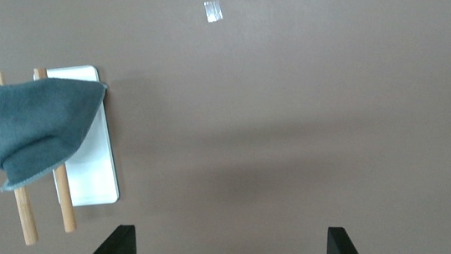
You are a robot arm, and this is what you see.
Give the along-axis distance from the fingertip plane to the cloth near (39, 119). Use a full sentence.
The cloth near (39, 119) lies ahead of the gripper tips, along the gripper axis, by 27 cm.
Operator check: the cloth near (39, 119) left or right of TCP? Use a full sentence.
In this image, the cloth near (39, 119) sits on the gripper's left.
